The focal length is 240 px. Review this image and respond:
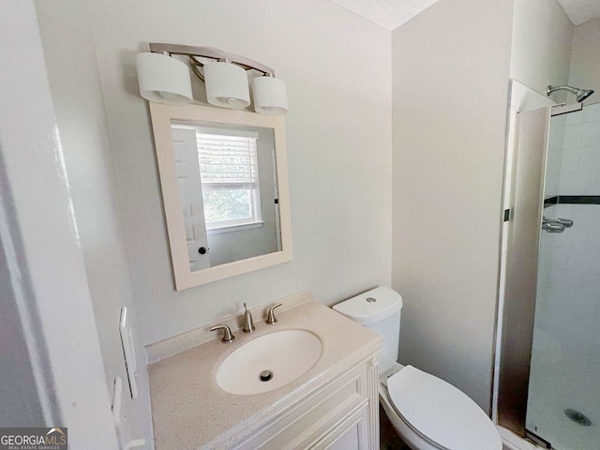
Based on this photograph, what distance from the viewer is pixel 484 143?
1.20m

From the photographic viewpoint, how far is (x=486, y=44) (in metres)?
1.14

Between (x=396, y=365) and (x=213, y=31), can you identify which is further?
(x=396, y=365)

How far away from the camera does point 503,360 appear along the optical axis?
1.32 m

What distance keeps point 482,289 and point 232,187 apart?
1.37 metres

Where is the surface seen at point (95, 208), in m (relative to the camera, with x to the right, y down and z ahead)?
(-0.30, -0.02, 0.35)

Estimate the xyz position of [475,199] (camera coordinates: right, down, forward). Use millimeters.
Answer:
(912, -134, 1258)

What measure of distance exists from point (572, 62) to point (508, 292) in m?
1.66

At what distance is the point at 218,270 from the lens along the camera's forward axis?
3.37 ft

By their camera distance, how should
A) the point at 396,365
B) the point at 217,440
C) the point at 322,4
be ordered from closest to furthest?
the point at 217,440 → the point at 322,4 → the point at 396,365

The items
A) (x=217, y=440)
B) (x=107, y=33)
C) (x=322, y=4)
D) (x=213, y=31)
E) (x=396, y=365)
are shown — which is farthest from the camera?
(x=396, y=365)

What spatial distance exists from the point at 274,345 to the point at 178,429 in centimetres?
47

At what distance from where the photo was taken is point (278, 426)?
734 mm

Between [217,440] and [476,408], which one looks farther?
[476,408]

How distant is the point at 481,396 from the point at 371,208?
3.96ft

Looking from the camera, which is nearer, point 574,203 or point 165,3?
point 165,3

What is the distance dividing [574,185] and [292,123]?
1.81 m

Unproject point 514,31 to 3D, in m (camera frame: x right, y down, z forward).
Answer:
(0.94, -0.85, 1.07)

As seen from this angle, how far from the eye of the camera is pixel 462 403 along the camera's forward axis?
1.12 meters

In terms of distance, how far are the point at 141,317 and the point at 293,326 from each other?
610mm

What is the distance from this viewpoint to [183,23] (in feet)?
2.92

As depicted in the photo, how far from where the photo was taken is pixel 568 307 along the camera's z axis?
4.90 ft

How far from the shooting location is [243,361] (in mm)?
994
